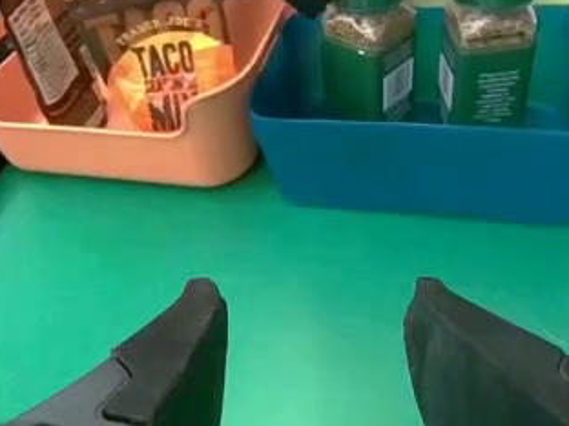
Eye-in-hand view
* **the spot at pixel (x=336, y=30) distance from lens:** 34.1 cm
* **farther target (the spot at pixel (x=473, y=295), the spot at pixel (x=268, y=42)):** The spot at pixel (x=268, y=42)
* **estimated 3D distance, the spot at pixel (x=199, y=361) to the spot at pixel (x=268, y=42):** 30.4 cm
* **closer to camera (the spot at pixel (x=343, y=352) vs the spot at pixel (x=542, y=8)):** The spot at pixel (x=343, y=352)
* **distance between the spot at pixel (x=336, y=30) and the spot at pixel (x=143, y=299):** 18.8 cm
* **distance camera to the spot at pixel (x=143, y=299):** 32.2 cm
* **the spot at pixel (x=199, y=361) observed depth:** 7.5 cm
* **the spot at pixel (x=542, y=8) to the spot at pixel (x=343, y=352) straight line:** 24.9 cm
